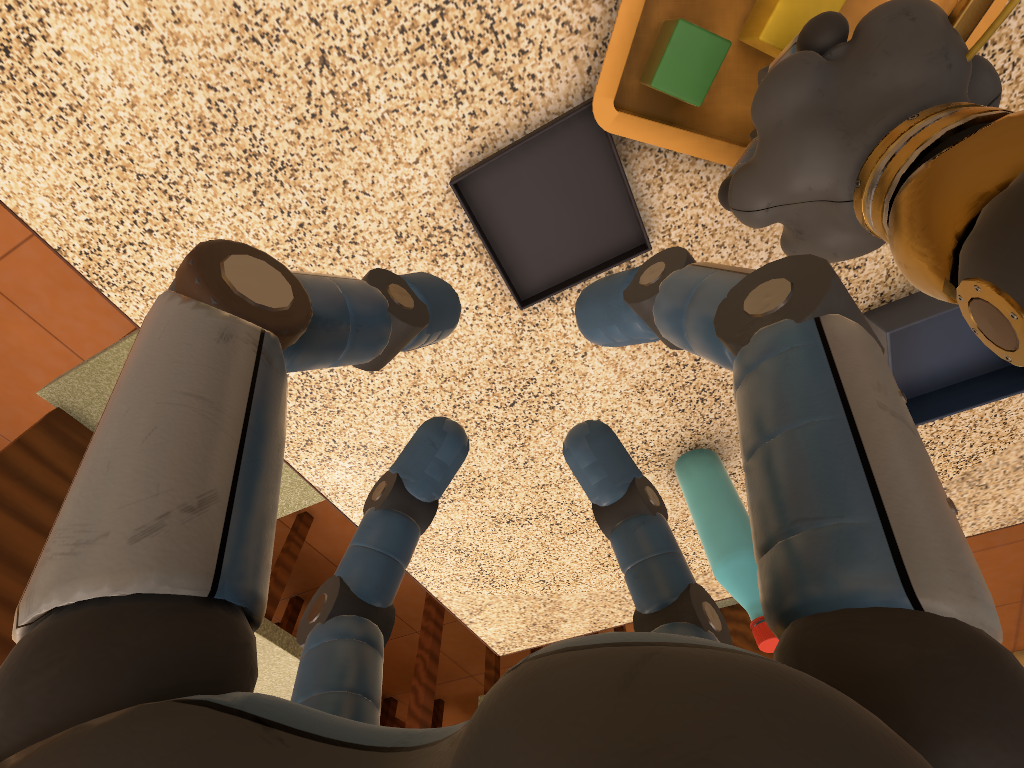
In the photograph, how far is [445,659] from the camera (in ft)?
7.949

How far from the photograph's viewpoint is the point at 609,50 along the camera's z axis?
33.0 cm

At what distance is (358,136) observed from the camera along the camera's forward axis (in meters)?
0.388

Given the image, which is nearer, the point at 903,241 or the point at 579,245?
the point at 903,241

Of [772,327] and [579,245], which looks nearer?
[772,327]

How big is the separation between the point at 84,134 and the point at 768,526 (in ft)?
1.781

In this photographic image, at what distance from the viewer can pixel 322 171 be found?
1.323 feet

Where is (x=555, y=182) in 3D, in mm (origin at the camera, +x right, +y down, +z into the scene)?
(36, -169, 404)

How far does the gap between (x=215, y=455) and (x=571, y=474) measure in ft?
1.874

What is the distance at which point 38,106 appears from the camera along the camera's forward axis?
0.376 metres

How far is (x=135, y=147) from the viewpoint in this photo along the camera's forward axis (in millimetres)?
393

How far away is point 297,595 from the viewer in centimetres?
209.2

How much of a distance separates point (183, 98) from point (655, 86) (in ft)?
1.163

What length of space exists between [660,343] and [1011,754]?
0.479 m

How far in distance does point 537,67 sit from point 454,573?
2.143ft

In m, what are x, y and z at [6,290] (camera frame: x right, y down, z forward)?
(-1.324, -0.245, 1.265)

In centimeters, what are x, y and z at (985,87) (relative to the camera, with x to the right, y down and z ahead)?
(23.4, -14.7, 23.9)

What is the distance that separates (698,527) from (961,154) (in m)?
0.415

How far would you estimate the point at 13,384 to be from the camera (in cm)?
144.1

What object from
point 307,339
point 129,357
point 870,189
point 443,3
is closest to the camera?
point 129,357

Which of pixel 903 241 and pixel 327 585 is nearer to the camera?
pixel 327 585

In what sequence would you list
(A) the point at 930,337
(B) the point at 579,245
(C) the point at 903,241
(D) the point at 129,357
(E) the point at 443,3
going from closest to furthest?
(D) the point at 129,357 → (C) the point at 903,241 → (E) the point at 443,3 → (B) the point at 579,245 → (A) the point at 930,337

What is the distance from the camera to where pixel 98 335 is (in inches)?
52.88
